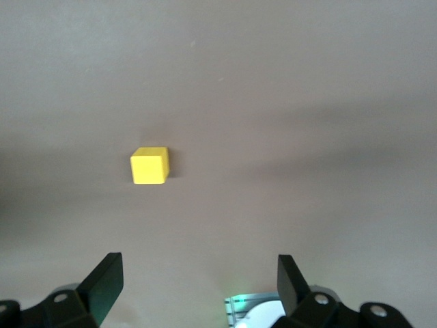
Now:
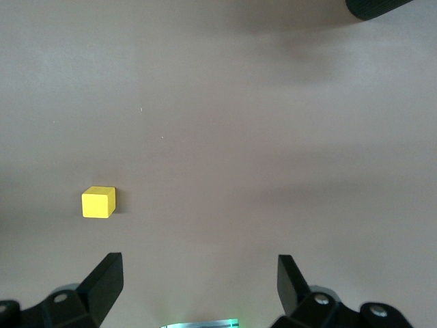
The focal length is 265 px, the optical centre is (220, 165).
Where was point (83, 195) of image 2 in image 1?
[132, 157]
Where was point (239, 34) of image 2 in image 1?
out of view
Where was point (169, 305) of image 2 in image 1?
[235, 275]
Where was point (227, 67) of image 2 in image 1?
out of view
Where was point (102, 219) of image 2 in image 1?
[157, 185]
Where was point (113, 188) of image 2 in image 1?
[164, 149]
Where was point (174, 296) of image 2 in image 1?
[240, 266]
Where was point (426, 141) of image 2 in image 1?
out of view
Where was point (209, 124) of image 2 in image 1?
[280, 56]
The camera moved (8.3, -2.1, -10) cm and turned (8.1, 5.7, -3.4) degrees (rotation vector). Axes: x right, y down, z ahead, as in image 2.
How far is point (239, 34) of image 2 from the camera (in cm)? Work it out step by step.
Match in image 1: out of view, so can't triangulate
Depth by eye: about 50.2 cm
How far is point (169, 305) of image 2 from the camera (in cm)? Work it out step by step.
Match in image 1: (235, 275)
Lens distortion: small
Corrected for the turn = (235, 275) rotated by (-8.1, -5.7, 3.4) degrees = (201, 322)
Shift in x = 201 - 169 = 32 px
Pixels from centre = 201 - 220 = -19 px
Depth = (focal length * move right - pixels from centre * move ahead) / shift = (265 * 8.3 - (-19) * (-10)) / 32 = (2199.5 - 190) / 32 = 2009.5 / 32 = 62.8 cm
